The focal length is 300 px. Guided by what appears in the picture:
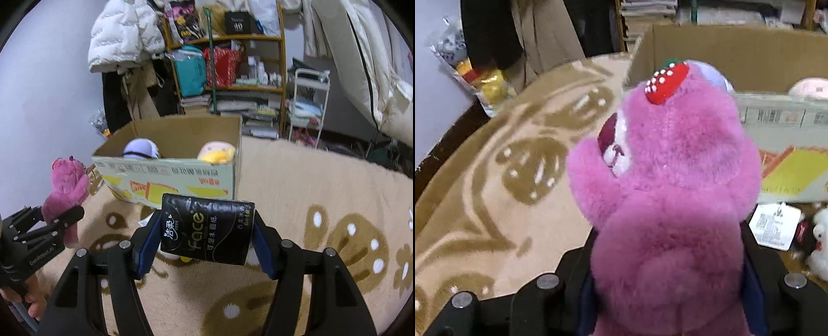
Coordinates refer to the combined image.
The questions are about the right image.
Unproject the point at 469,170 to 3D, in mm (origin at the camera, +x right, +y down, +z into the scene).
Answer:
(-205, 7, 365)

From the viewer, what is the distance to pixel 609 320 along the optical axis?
0.086 meters

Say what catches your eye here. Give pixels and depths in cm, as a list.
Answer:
- pink plush bear (670,198): 8.9 cm

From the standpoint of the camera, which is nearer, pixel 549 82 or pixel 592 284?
pixel 592 284

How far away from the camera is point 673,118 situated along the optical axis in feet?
0.297

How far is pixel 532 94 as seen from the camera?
472 millimetres

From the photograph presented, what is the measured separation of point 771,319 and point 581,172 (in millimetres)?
83

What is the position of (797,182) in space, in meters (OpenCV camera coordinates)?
(0.142, 0.014, 0.213)

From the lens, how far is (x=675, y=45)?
0.952ft

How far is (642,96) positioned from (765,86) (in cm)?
26.3

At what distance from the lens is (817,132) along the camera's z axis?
175mm

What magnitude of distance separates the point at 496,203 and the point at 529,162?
0.064 m

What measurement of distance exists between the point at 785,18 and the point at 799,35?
2.724 feet

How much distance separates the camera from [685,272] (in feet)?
0.257

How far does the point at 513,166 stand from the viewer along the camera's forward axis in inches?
13.32

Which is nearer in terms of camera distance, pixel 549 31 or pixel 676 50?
pixel 676 50

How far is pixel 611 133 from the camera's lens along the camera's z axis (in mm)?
107

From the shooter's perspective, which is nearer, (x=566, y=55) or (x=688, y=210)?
(x=688, y=210)
